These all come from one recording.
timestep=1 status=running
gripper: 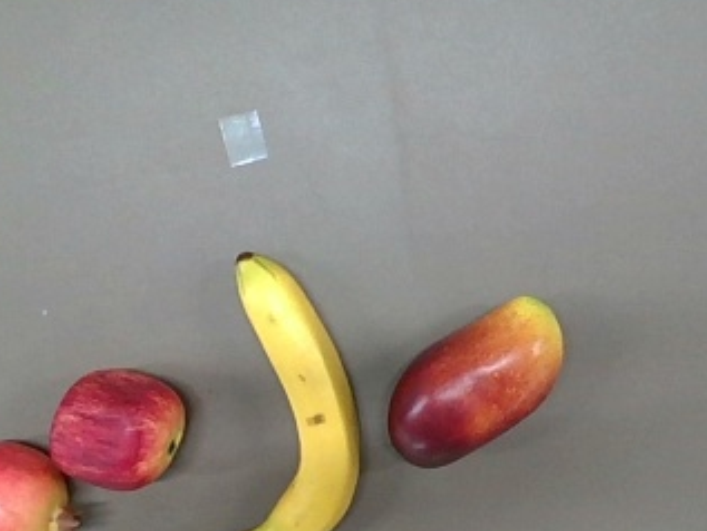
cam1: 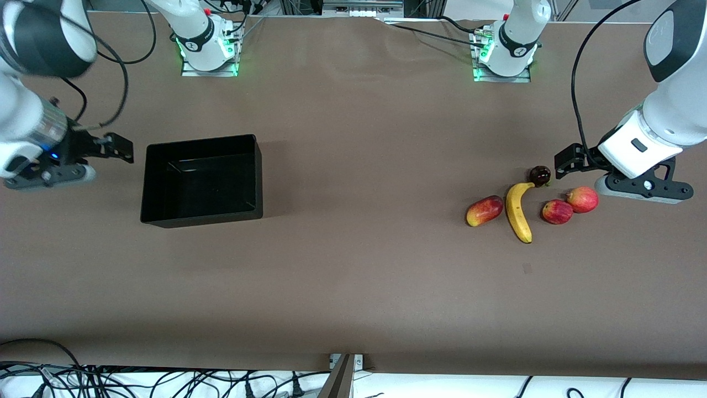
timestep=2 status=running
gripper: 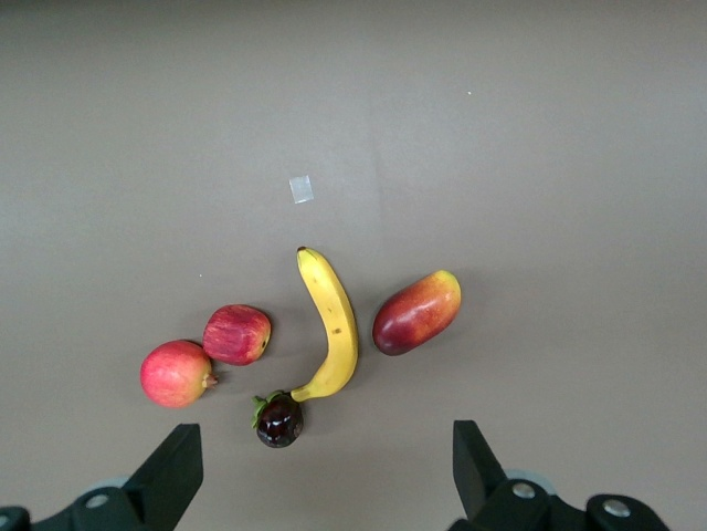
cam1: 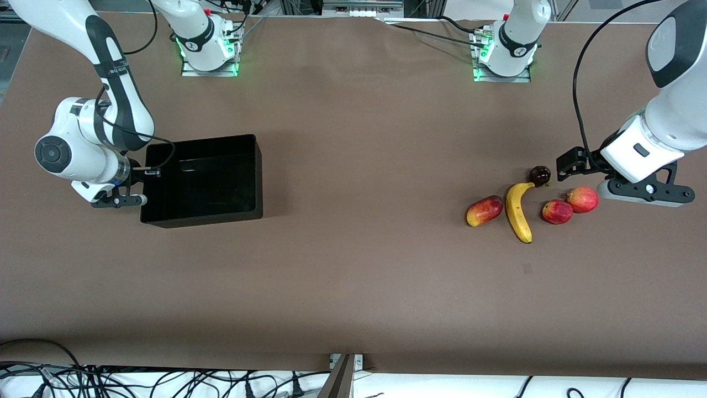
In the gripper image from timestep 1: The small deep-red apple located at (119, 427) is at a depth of 19.3 inches.
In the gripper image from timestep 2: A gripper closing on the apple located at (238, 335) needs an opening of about 2.8 inches.
